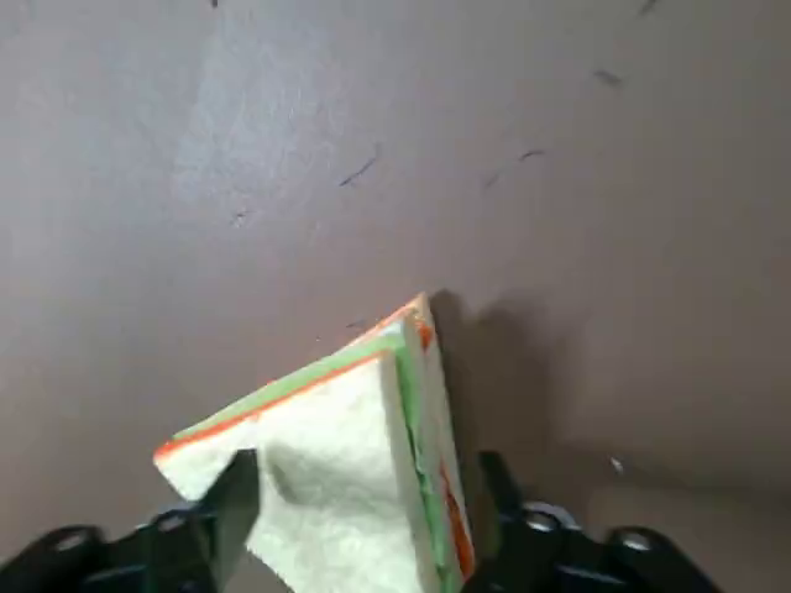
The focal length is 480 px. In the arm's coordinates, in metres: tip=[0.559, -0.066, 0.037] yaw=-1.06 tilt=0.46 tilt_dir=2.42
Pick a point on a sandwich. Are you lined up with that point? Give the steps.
Sandwich: at (333, 482)
Where the gripper would land: (370, 466)
Error right in the picture ≈ -0.003 m
Error up in the picture ≈ 0.005 m (as if seen from straight overhead; perspective puts the point's pixel below the landing spot)
Picture right, in the arm's axes = (cos(yaw), sin(yaw)) = (cos(-1.06), sin(-1.06)) = (0.489, -0.872)
Picture up, in the arm's axes = (-sin(yaw), cos(yaw)) = (0.872, 0.489)
Move = error right × picture right + error up × picture up = -0.003 × (0.489, -0.872) + 0.005 × (0.872, 0.489) = (0.003, 0.005) m
Target = tip + move = (0.559, -0.066) + (0.003, 0.005) = (0.562, -0.061) m
Length of the move = √(0.003² + 0.005²) = 0.006 m
Lined up (within 0.02 m)? 0.006 < 0.02, so yes
